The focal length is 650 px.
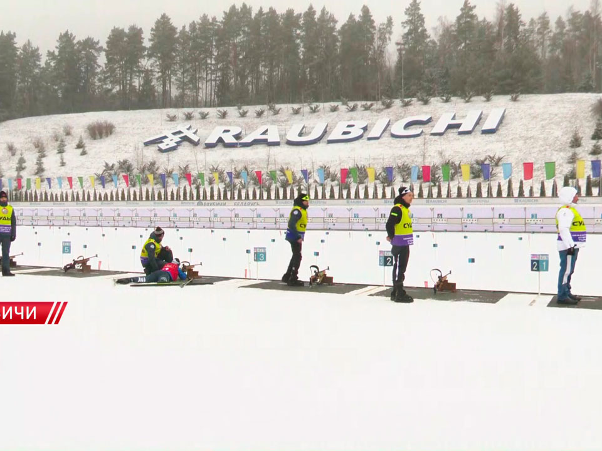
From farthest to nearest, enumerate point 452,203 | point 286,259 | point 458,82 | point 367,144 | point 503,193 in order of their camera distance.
point 458,82 → point 367,144 → point 503,193 → point 452,203 → point 286,259

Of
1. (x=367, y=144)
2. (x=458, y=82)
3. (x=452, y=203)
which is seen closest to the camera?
(x=452, y=203)

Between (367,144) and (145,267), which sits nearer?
(145,267)

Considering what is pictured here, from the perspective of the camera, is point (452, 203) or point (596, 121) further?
point (596, 121)

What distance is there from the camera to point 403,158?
51663 millimetres

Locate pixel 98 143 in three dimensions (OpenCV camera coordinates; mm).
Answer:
(-20456, -8318, 64413)

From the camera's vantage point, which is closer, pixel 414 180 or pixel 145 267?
pixel 145 267

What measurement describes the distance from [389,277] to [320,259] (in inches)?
176

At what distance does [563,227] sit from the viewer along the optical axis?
965 cm

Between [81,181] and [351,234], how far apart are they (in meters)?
24.6

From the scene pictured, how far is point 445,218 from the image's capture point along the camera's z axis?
32.5m

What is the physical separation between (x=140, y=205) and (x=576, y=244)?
3823 cm

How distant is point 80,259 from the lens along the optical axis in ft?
49.5

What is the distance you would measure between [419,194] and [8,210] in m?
31.7

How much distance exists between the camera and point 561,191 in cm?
984

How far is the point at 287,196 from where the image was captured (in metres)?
49.3

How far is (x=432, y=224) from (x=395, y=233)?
22412mm

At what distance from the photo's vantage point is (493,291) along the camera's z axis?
11.3 m

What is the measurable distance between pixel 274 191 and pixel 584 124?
25.2 metres

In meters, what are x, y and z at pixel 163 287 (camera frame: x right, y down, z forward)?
(-2.58, 1.16, 12.02)

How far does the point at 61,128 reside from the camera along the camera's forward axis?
6971cm

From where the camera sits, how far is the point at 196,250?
20.4 metres

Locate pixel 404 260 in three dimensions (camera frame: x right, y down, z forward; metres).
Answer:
(1.64, 0.56, 10.34)
